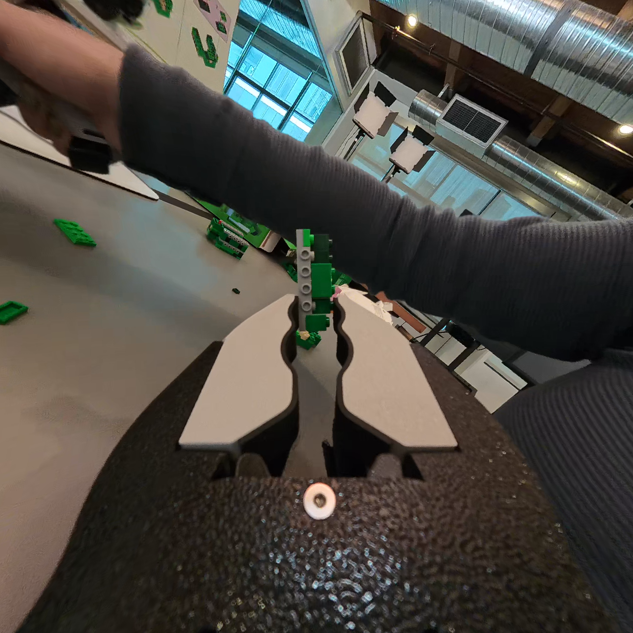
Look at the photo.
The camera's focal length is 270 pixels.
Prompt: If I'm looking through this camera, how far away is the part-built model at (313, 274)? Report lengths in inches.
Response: 4.9 inches

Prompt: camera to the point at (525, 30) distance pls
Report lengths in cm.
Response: 188.1 centimeters

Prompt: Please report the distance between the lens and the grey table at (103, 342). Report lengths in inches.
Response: 6.4 inches

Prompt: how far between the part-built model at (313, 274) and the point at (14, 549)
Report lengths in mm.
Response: 137 millimeters

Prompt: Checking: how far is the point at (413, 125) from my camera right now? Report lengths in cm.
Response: 388.2 centimeters

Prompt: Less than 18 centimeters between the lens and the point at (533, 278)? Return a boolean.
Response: False

